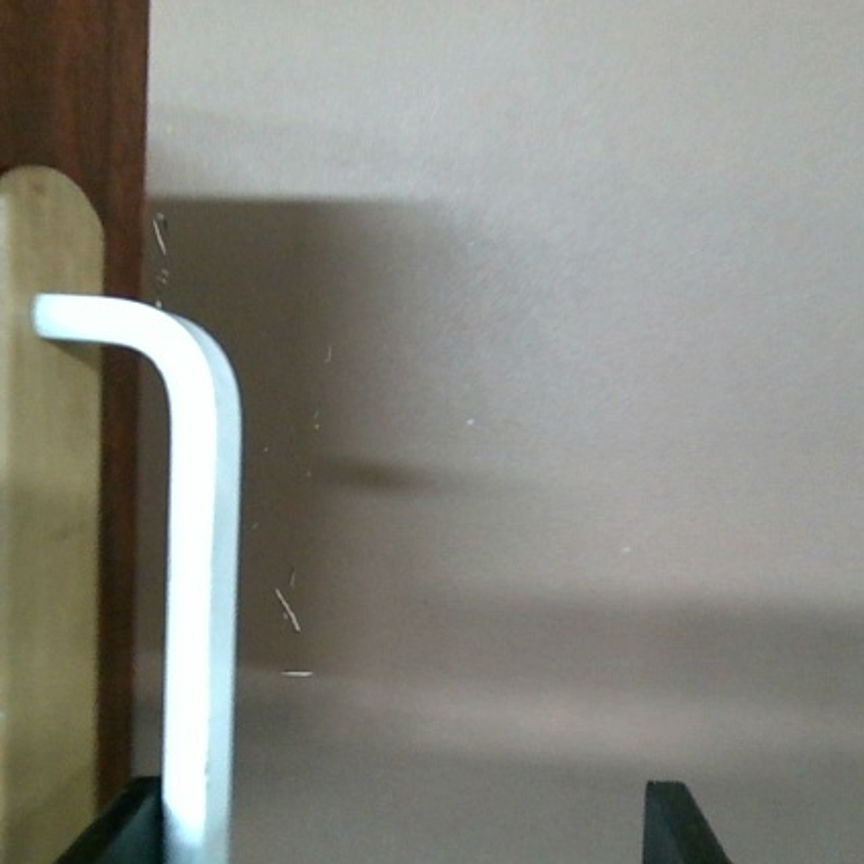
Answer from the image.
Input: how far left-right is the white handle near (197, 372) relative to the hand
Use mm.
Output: Left: 33 mm
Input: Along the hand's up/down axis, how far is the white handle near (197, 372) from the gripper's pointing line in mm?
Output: Up: 86 mm
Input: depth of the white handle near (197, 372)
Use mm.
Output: About 129 mm
